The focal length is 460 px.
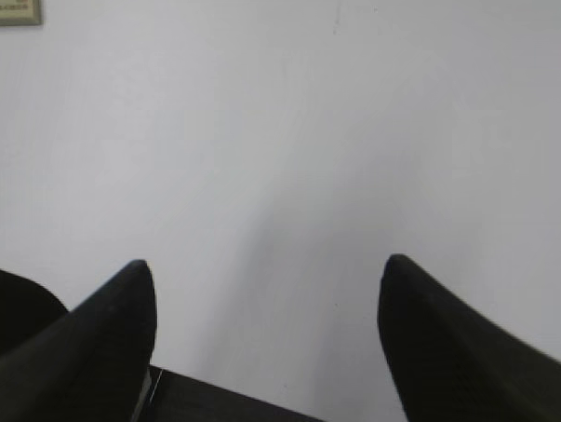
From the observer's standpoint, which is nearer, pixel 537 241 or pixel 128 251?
pixel 128 251

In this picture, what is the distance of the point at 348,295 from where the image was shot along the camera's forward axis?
284mm

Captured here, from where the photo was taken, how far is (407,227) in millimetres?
288

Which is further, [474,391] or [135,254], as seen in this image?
[135,254]

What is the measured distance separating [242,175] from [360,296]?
10.4 cm

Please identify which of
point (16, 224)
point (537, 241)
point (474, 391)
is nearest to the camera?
point (474, 391)

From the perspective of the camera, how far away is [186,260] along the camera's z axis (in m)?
0.268

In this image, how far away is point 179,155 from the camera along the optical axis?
0.872 ft

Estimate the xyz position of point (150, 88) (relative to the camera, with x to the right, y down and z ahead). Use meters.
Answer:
(-0.075, -0.071, 0.263)

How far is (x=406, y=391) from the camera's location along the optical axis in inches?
4.23

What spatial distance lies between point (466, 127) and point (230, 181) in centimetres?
15.4

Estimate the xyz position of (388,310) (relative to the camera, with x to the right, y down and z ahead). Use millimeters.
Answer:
(27, 25, 116)

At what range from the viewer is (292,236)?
277 mm

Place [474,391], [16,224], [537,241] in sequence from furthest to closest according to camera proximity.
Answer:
[537,241], [16,224], [474,391]

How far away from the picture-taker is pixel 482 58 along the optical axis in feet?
0.959

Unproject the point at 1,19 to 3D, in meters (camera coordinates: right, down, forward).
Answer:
(-0.150, -0.103, 0.243)

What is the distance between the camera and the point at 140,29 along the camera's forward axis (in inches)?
10.27

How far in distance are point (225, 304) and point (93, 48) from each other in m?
0.165

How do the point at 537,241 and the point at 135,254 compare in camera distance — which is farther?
the point at 537,241

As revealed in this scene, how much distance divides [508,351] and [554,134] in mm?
276

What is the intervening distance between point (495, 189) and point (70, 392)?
11.23 inches

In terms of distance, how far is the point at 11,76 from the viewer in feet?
0.825

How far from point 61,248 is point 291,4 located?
0.642 feet
